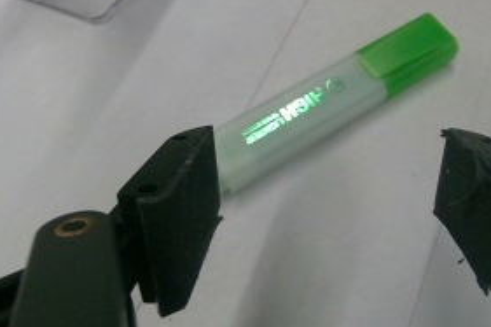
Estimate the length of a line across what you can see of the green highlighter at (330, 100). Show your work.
Actual size ≈ 2.4 cm
Edges: (316, 74), (344, 124)
Size in the image = √((344 − 316)² + (124 − 74)²) = 57 px
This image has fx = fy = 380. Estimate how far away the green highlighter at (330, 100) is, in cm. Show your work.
Depth = focal length × actual size / size in the image = 380 × 2.4 / 57 = 16.0 cm
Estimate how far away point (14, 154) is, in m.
0.161
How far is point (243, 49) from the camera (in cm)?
17.6
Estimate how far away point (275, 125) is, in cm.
14.6
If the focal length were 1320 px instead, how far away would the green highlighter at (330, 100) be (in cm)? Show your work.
Depth = focal length × actual size / size in the image = 1320 × 2.4 / 57 = 55.6 cm
